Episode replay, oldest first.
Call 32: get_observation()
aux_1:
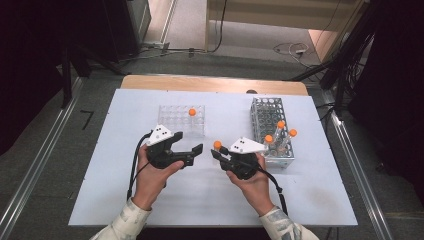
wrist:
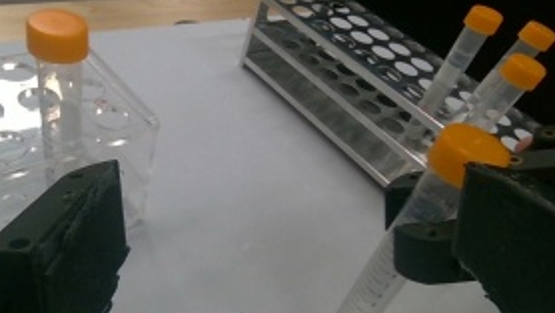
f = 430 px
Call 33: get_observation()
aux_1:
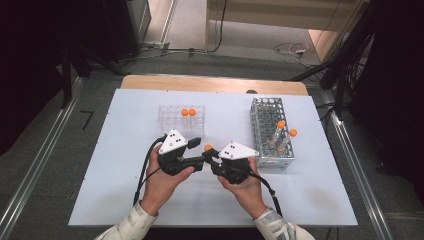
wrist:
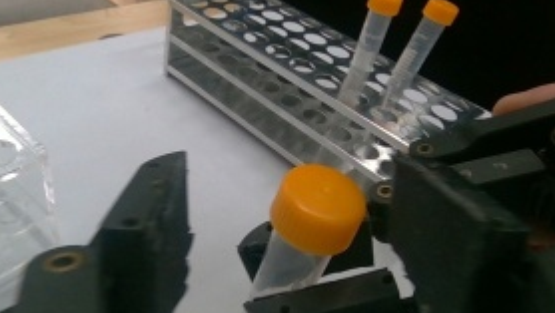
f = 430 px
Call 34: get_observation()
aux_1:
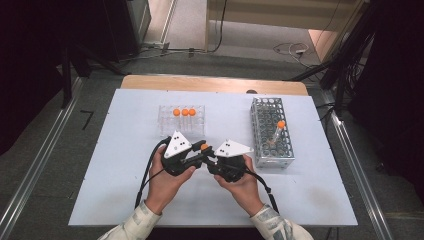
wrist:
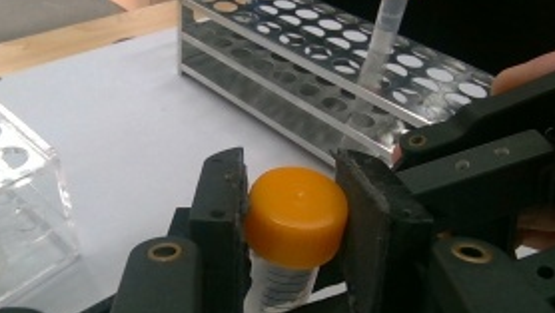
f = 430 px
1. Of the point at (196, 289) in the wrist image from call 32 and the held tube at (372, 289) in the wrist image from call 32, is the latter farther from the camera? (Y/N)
N
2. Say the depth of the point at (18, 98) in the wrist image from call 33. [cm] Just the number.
32.7
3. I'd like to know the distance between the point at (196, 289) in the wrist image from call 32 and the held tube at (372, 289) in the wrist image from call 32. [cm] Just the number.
9.9
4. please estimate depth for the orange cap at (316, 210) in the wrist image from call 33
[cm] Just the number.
10.0
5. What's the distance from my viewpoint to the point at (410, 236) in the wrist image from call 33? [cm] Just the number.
9.4
